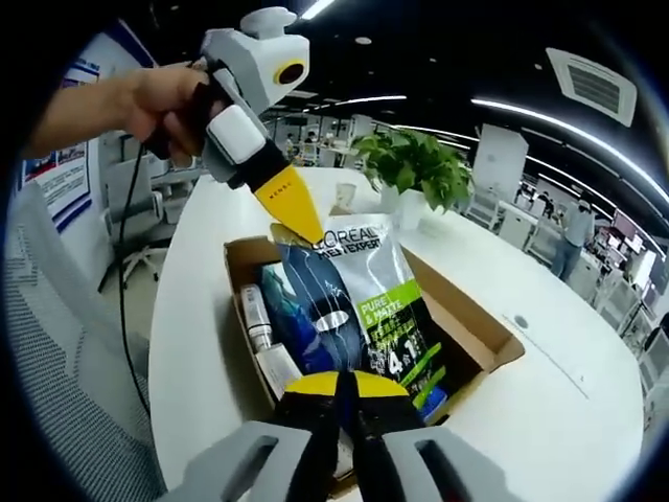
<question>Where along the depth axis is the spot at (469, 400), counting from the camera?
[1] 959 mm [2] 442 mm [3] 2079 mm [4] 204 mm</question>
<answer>4</answer>
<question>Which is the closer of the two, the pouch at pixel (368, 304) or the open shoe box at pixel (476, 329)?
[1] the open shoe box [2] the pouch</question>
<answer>2</answer>
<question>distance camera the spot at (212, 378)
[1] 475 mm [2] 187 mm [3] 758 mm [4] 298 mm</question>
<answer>2</answer>
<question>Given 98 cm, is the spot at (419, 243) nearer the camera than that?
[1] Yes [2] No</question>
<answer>1</answer>
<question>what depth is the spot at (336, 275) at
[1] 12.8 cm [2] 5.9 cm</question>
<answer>1</answer>
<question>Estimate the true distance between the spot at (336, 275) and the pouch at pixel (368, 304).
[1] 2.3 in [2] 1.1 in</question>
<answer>2</answer>
